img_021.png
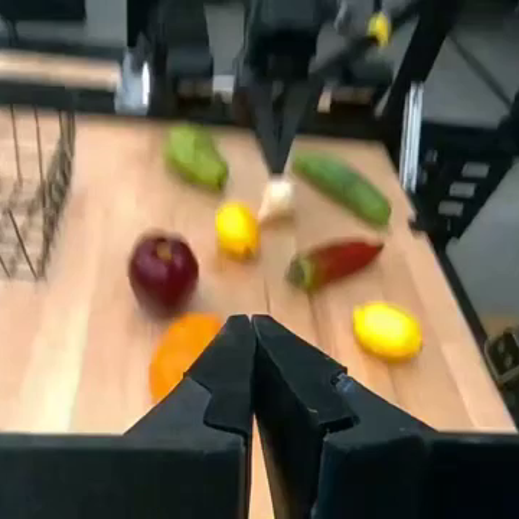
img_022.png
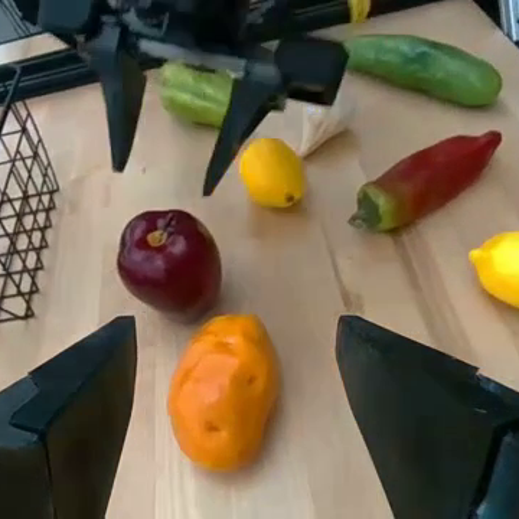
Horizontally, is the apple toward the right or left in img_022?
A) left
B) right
A
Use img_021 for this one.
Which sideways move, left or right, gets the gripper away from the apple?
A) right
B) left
A
